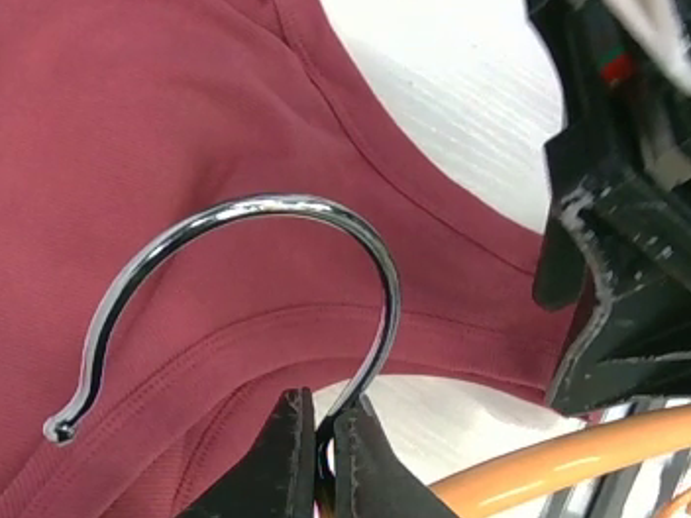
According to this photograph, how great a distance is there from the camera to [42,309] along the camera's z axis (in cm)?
25.3

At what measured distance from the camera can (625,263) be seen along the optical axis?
186 millimetres

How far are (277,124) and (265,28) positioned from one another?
4.1cm

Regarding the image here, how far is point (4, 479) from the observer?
0.232m

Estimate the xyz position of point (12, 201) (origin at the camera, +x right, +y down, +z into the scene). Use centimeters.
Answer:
(-11.3, -1.9, 25.7)

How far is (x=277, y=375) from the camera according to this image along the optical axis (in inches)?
10.53

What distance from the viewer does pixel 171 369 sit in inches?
9.54

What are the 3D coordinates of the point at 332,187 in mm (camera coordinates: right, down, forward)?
(-5, -27, 300)

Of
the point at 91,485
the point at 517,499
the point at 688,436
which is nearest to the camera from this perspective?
the point at 517,499

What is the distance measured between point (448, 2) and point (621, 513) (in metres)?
0.234

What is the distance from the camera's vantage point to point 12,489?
0.221m

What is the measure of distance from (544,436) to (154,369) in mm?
159

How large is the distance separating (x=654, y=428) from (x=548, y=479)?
0.108ft

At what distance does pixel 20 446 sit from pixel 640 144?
19.9 centimetres

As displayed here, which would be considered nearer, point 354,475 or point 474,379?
point 354,475

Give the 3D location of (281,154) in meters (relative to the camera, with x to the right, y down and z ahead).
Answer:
(-0.024, -0.039, 0.292)

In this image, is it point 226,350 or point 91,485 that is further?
point 226,350

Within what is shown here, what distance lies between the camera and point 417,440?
29.3 centimetres

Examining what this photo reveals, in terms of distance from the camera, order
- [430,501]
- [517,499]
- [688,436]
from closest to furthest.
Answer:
[430,501]
[517,499]
[688,436]

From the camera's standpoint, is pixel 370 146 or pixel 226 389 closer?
pixel 226 389

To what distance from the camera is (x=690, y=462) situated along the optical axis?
315 millimetres

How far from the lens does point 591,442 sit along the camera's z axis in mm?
169

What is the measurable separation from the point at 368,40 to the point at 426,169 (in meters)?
0.068
